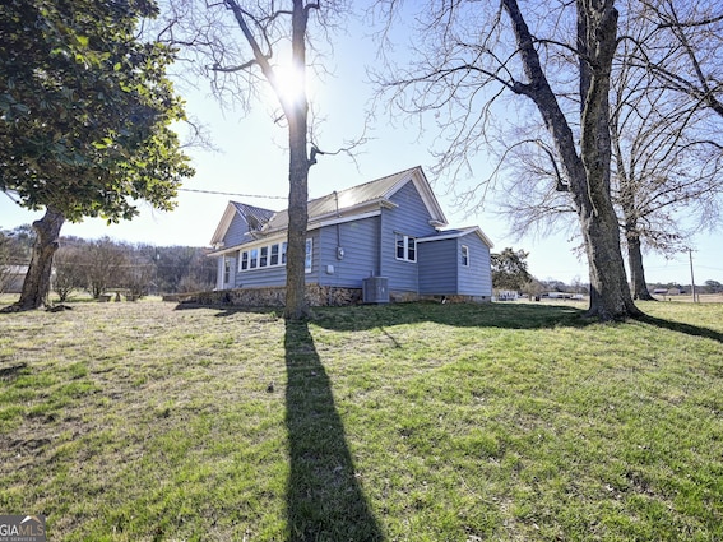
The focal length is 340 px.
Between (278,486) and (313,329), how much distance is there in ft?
16.8

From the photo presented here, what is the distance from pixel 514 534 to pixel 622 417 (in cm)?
222

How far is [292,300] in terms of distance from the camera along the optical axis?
911cm

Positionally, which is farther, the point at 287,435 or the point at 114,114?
the point at 114,114

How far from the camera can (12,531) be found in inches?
102

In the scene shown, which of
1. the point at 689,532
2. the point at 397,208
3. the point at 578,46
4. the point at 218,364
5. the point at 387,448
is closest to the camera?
the point at 689,532

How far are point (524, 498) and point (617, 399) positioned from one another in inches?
89.6

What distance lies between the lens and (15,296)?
79.3 feet

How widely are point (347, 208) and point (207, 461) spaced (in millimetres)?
13074

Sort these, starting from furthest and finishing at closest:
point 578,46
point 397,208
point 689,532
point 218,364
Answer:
point 397,208 > point 578,46 > point 218,364 > point 689,532

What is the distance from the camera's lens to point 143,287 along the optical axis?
26509 millimetres

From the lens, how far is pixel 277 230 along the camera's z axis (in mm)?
17844

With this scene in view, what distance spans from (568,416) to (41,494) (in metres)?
4.89

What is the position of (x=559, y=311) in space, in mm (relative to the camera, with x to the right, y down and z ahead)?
(5963, 1230, 10070)

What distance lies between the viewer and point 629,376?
4520 mm

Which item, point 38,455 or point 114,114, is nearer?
point 38,455

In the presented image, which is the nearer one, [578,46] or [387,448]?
[387,448]

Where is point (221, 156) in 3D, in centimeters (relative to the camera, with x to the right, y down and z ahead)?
(-525, -431, 1301)

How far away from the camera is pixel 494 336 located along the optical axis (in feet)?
22.5

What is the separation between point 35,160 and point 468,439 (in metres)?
5.77

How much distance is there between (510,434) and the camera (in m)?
3.27

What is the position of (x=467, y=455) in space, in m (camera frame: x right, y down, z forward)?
(0.94, 1.64, 2.99)

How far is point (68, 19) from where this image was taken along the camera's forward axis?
13.7 ft
